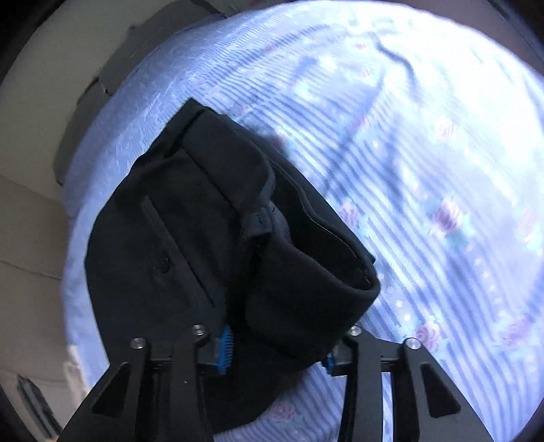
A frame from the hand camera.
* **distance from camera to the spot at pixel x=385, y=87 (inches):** 5
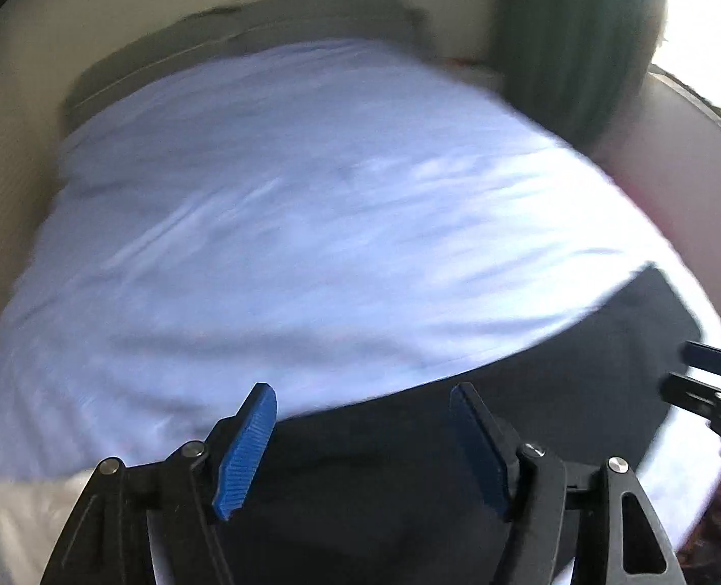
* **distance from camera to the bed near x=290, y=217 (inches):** 18
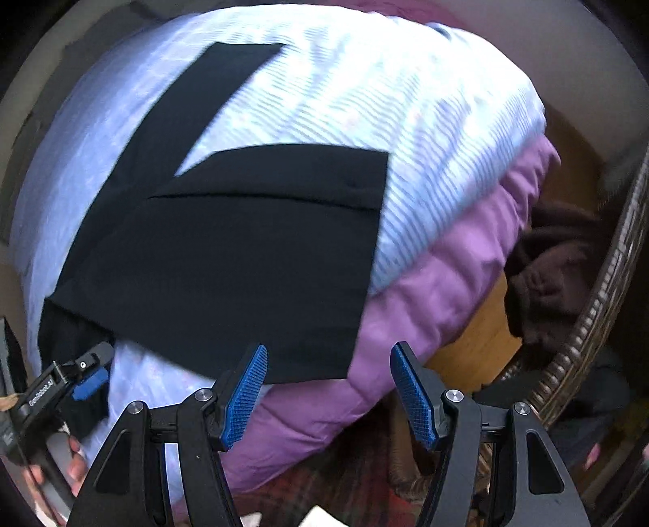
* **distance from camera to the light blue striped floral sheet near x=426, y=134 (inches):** 7
